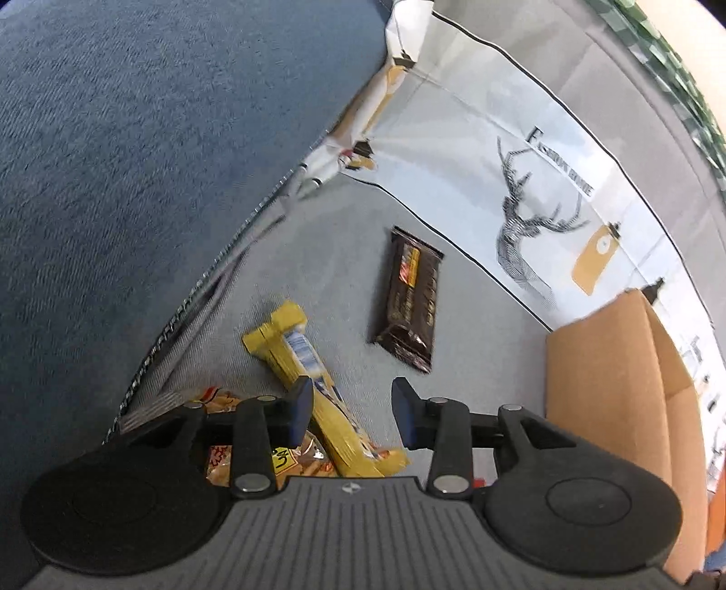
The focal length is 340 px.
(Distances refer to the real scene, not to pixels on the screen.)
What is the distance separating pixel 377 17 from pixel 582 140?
1.065ft

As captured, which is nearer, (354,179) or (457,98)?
(354,179)

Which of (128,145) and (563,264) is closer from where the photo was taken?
(128,145)

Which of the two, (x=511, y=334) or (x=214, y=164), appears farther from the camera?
(x=511, y=334)

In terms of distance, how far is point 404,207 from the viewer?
0.341 meters

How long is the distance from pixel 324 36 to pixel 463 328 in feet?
0.838

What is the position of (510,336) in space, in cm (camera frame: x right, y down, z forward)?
(16.4, 3.4, 32.4)

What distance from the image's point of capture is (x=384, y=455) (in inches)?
6.18

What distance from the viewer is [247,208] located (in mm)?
169

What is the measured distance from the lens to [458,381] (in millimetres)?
261

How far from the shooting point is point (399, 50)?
264mm

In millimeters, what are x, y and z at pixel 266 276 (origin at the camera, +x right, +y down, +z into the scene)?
(-59, -19, 225)

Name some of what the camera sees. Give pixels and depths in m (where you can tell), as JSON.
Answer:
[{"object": "yellow snack bar", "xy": [313, 386]}, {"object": "blue armrest", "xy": [135, 159], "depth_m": 0.064}]

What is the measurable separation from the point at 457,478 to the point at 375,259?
9.07 inches

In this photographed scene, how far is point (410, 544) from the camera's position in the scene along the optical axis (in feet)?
0.145

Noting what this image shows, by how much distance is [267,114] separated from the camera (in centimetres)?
11.7

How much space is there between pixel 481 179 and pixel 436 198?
0.076 m

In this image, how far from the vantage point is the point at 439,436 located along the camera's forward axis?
80 mm
